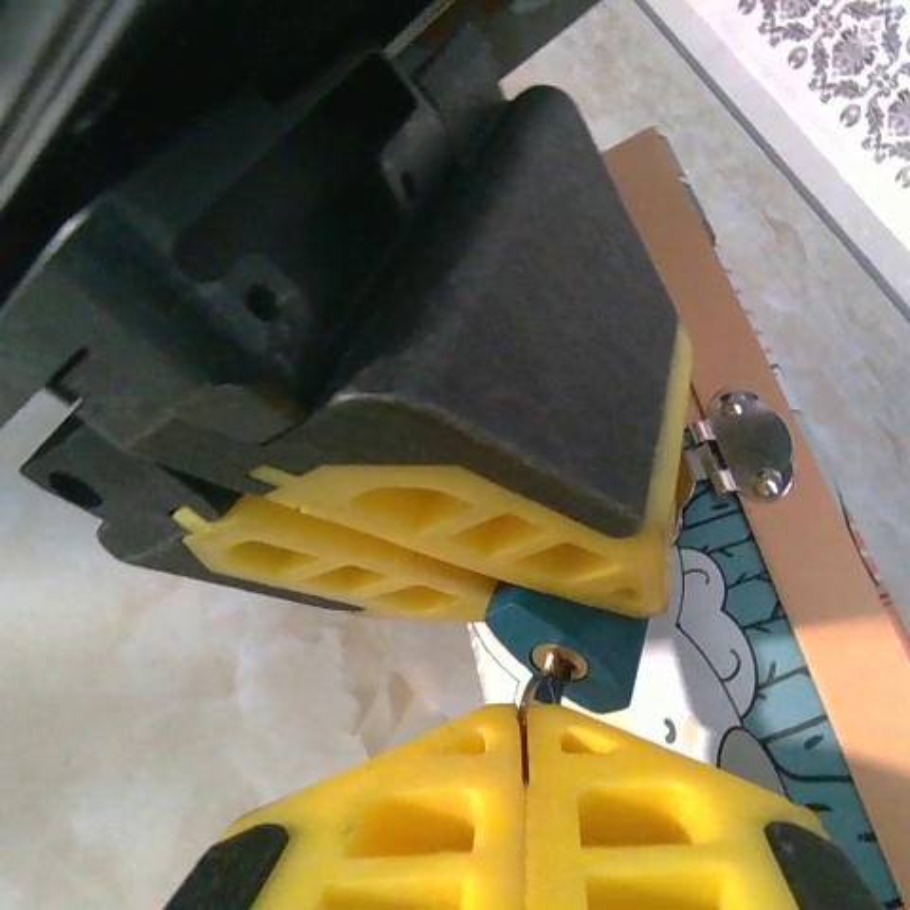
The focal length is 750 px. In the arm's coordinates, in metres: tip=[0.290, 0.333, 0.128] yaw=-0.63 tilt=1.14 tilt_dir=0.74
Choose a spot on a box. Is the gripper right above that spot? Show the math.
Box: pixel (783, 677)
Where the gripper would land: (317, 877)
Gap right in the picture: about 0.045 m
Gap up in the picture: about 0.015 m
Picture right, in the arm's axes = (cos(yaw), sin(yaw)) = (cos(-0.63), sin(-0.63)) = (0.808, -0.589)
Picture up, in the arm's axes = (-sin(yaw), cos(yaw)) = (0.589, 0.808)
Move = gap right * picture right + gap up * picture up = 0.045 * (0.808, -0.589) + 0.015 * (0.589, 0.808) = (0.045, -0.014) m
New position = tip + move = (0.290, 0.333) + (0.045, -0.014) = (0.335, 0.319) m
Distance to move = sqrt(0.045^2 + (-0.014)^2) = 0.047 m
Lined up (within 0.02 m)? 0.047 >= 0.02, so no
